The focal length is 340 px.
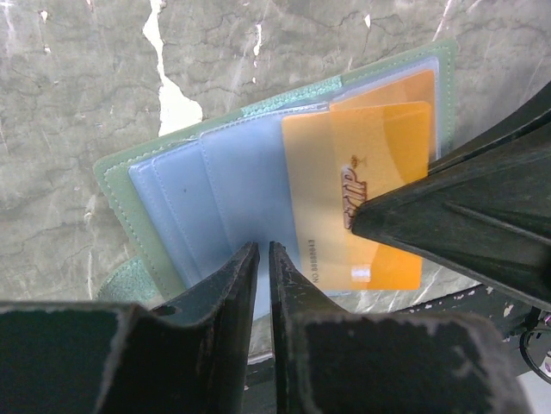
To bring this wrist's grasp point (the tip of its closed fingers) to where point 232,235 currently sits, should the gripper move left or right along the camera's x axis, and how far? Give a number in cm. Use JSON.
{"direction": "left", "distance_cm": 2.0}

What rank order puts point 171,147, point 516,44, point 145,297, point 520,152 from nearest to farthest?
1. point 520,152
2. point 171,147
3. point 145,297
4. point 516,44

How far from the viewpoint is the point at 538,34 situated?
173 millimetres

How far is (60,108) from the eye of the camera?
11.1cm

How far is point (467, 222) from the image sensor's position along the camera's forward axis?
0.408ft

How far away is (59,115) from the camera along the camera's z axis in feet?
0.366

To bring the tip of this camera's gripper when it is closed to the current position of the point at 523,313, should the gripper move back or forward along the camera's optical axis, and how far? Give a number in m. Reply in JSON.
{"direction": "forward", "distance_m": 0.128}

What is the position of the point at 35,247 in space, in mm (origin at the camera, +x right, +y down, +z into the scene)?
(-89, 14, 124)

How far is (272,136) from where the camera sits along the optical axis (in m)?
0.136

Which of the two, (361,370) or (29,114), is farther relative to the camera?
(29,114)

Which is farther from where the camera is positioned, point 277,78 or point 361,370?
point 277,78

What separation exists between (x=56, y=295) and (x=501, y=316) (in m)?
0.304

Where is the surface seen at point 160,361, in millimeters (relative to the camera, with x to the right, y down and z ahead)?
(-15, 20, 44)

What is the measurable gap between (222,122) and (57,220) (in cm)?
7.1

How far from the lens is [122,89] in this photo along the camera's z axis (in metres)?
0.115

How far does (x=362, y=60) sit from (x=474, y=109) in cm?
7.6

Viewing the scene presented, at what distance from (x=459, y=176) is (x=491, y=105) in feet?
0.304

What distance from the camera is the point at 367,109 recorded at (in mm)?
122

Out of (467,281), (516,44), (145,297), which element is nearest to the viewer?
(145,297)

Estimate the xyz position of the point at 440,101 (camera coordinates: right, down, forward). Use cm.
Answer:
(8.3, -5.4, 16.7)

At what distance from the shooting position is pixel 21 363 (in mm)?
31

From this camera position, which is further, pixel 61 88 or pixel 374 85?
pixel 374 85

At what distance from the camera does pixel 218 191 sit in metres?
0.139

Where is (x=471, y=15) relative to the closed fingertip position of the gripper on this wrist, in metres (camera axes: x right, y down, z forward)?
(0.090, -0.109, 0.005)

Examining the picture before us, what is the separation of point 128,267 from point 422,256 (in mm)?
120

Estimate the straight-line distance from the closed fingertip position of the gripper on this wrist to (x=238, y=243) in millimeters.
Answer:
18

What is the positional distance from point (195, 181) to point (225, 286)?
0.187ft
